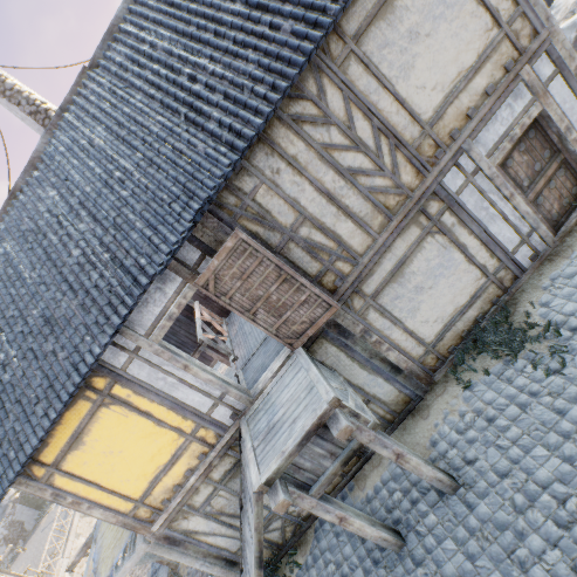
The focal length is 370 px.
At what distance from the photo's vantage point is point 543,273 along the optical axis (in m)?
7.53

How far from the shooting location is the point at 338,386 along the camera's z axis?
6043 millimetres

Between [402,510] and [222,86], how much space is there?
305 inches

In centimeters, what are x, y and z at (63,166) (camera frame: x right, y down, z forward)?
(-426, -227, 701)

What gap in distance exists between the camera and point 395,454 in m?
5.65

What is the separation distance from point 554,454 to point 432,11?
6747 mm

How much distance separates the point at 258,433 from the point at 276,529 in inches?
132

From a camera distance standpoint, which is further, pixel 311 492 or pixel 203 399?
pixel 203 399

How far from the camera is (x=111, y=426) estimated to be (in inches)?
252

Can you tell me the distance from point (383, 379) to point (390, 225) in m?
3.04

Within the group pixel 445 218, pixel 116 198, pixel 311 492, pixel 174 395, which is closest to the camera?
pixel 311 492

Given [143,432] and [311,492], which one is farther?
[143,432]

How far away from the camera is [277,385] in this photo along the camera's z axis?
21.6ft

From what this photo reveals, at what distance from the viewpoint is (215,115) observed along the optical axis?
5.58 meters

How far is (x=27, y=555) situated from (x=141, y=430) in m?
38.2

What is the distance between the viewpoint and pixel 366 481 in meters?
7.67

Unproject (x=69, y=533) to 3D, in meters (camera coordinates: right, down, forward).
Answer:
(-15.08, 16.84, 23.60)

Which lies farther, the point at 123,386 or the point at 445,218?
the point at 445,218

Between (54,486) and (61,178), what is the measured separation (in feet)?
18.9

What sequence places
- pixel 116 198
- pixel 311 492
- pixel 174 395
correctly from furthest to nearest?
pixel 174 395, pixel 116 198, pixel 311 492

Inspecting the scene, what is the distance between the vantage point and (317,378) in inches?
224

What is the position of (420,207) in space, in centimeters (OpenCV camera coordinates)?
(226, -136, 678)

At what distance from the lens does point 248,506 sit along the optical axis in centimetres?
633
